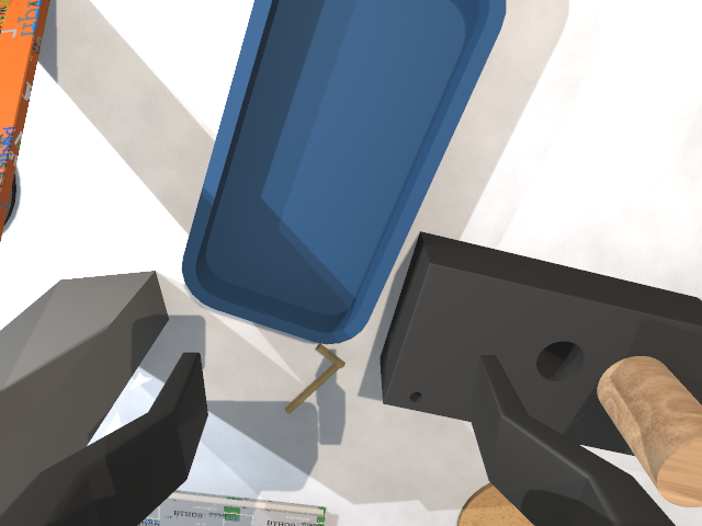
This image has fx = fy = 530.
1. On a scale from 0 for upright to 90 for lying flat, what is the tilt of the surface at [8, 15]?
44 degrees
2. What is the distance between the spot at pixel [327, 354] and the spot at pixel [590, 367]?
153 millimeters
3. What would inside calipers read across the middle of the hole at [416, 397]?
7 millimeters
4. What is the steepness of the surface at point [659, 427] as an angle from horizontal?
90 degrees
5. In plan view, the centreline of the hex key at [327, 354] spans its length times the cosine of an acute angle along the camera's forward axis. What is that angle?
41 degrees
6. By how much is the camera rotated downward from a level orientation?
66 degrees
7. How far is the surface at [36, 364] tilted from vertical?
0 degrees
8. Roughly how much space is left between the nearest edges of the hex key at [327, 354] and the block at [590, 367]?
22 millimeters
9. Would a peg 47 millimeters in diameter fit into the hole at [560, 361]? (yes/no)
no
